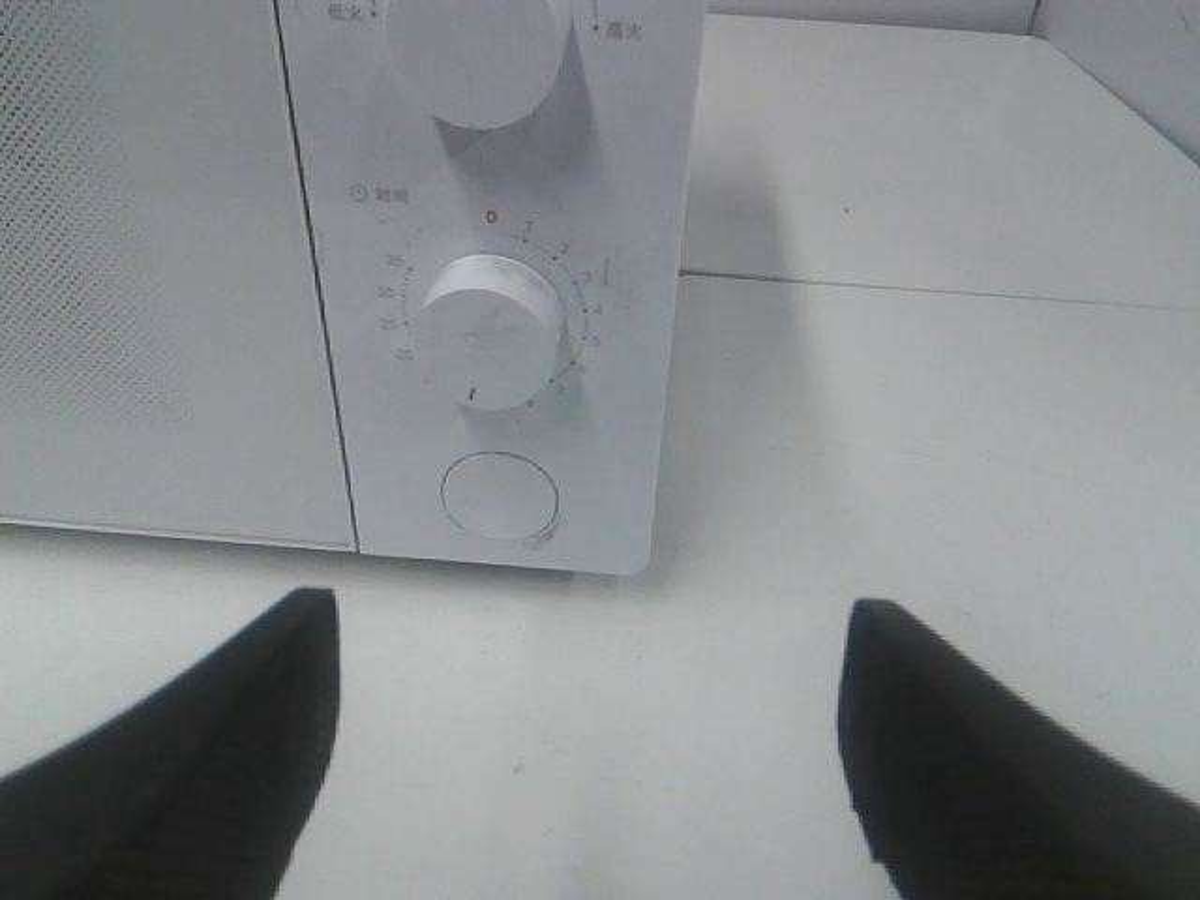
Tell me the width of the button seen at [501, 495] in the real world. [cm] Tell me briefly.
A grasp on the button seen at [501, 495] requires a jaw opening of about 3.5 centimetres.
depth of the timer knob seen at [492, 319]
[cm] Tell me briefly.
The timer knob seen at [492, 319] is at a depth of 22.7 centimetres.
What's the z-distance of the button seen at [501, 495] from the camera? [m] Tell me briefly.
The button seen at [501, 495] sits 0.279 metres from the camera.
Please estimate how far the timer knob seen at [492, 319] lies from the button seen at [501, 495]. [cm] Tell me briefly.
Straight-line distance, the timer knob seen at [492, 319] to the button seen at [501, 495]: 7.0 centimetres.
